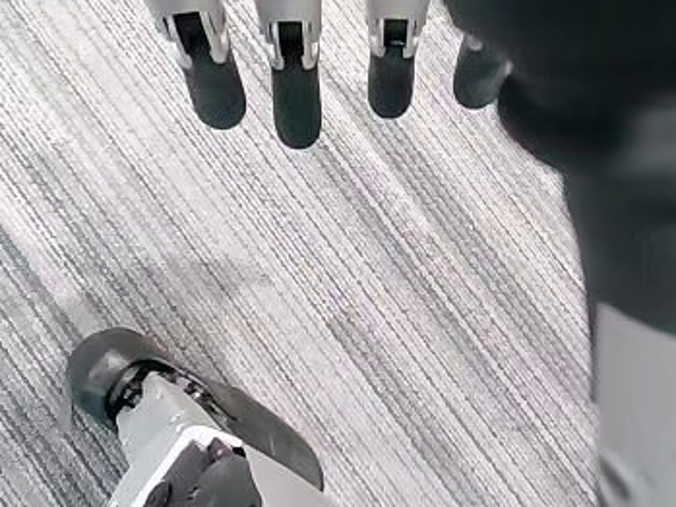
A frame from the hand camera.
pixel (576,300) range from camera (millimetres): 500
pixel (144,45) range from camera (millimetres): 453
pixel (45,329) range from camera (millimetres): 414
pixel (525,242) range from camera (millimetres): 499
